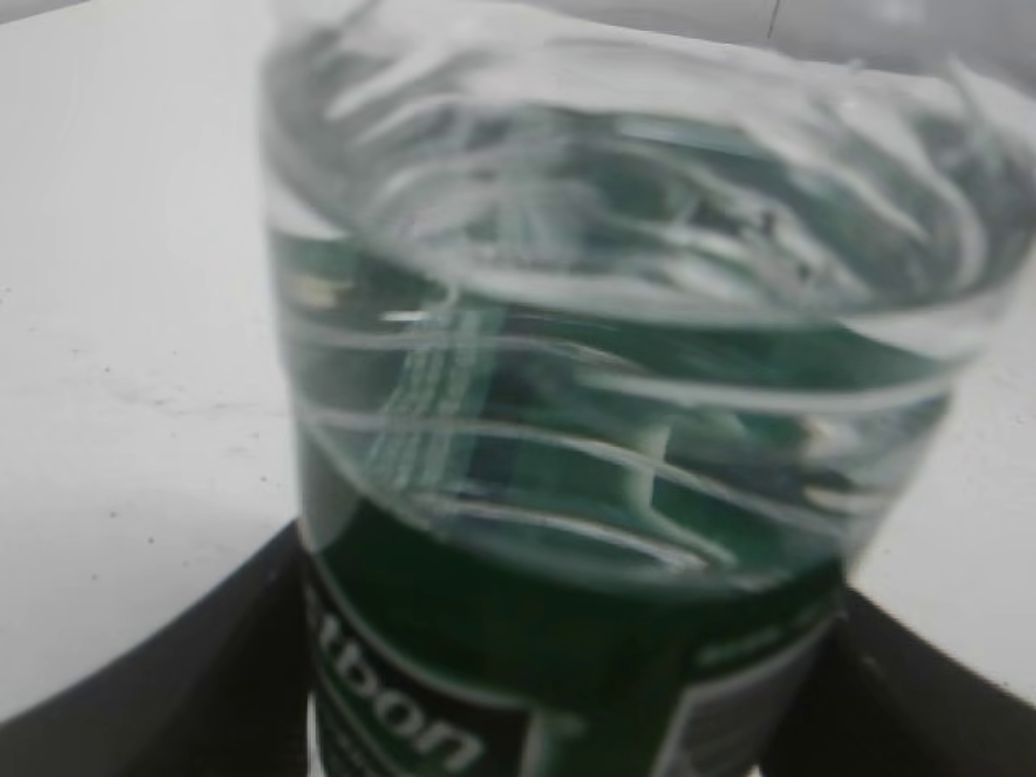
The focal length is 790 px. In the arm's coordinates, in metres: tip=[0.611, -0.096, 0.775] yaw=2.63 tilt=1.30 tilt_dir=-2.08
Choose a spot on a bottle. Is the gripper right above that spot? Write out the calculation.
Bottle: at (614, 403)
Spot straight below the gripper: (526, 689)
Error right in the picture ≈ 0.022 m
Error up in the picture ≈ 0.079 m
Picture right, in the arm's axes = (cos(yaw), sin(yaw)) = (cos(2.63), sin(2.63)) = (-0.872, 0.490)
Picture up, in the arm's axes = (-sin(yaw), cos(yaw)) = (-0.490, -0.872)
Move = error right × picture right + error up × picture up = 0.022 × (-0.872, 0.490) + 0.079 × (-0.490, -0.872) = (-0.058, -0.058) m
Target = tip + move = (0.611, -0.096) + (-0.058, -0.058) = (0.553, -0.154) m
Length of the move = √((-0.058)² + (-0.058)²) = 0.082 m
Lined up (within 0.02 m)? 0.082 ≥ 0.02, so no
